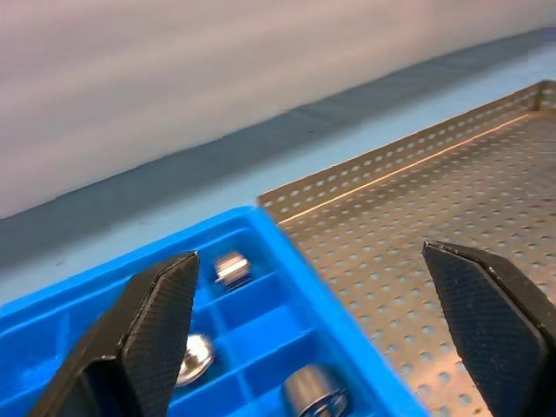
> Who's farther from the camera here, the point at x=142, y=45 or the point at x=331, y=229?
the point at x=142, y=45
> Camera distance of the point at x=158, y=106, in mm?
512 mm
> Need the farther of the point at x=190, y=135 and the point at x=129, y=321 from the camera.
the point at x=190, y=135
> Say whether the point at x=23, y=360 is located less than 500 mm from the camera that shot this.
yes
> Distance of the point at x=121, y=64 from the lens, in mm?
461 mm
